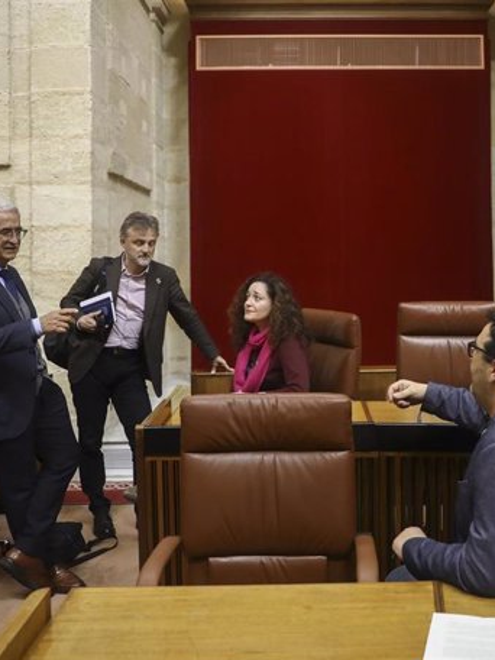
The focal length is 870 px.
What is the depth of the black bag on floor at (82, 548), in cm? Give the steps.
Endpoints: (52, 544), (117, 544)
Actual size ≈ 25.2 cm
Size in the image = 117 - 52 = 65 px
Distance = focal length · actual size / size in the image = 870 · 25.2 / 65 = 337.3 cm
